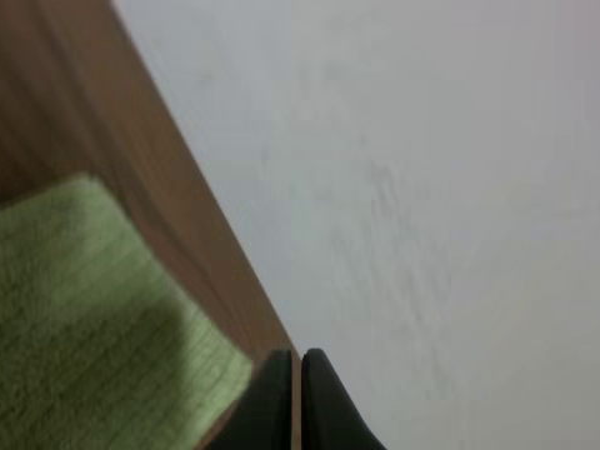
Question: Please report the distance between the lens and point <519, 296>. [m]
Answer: 0.407 m

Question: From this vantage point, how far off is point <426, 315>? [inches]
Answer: 17.3 in

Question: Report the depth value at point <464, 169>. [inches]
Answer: 14.2 in

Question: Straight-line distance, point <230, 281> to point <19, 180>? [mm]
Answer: 207 mm

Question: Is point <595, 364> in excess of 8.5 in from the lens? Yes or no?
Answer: yes

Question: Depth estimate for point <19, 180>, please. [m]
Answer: 0.223 m

